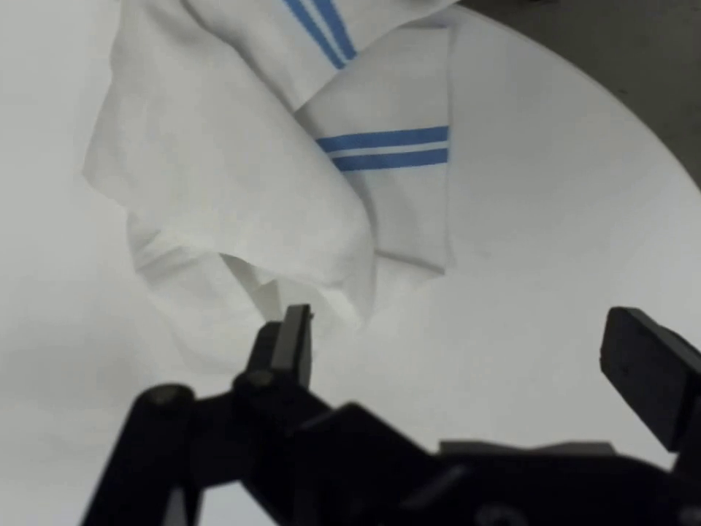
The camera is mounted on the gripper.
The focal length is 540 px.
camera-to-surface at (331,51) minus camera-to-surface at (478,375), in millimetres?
-89
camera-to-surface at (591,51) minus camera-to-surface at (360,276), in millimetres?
601
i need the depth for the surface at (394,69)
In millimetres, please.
327
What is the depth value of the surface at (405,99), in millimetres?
334
